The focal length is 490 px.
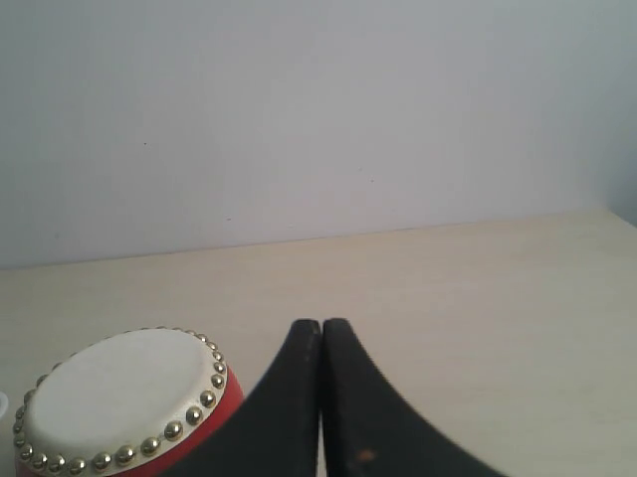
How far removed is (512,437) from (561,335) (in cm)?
13.2

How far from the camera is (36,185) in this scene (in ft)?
1.94

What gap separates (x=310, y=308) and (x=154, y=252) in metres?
0.26

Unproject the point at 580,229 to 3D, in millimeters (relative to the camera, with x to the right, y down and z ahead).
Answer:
(325, 13, 611)

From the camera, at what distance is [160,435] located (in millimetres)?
209

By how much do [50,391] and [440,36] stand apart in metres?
0.47

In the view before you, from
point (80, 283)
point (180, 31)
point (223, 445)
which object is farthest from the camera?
point (80, 283)

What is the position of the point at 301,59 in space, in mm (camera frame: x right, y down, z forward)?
(-17, -169, 520)

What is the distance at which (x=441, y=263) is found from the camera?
56.3 cm

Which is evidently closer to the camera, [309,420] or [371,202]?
[309,420]

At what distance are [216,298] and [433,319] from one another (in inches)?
9.09

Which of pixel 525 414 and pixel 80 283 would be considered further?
pixel 80 283

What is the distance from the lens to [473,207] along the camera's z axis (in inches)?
24.99

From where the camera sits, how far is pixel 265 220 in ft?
2.05

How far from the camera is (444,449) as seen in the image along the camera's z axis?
0.07 meters

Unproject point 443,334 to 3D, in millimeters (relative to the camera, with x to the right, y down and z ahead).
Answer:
(115, 106, 450)

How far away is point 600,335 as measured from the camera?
1.418 feet

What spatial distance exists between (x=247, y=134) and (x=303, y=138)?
0.210ft

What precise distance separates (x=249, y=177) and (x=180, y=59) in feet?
0.50

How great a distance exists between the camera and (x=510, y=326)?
452mm

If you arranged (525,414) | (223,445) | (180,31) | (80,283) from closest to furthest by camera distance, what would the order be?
(223,445), (525,414), (180,31), (80,283)

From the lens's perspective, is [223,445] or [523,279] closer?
[223,445]

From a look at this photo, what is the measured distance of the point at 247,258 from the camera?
24.13 inches
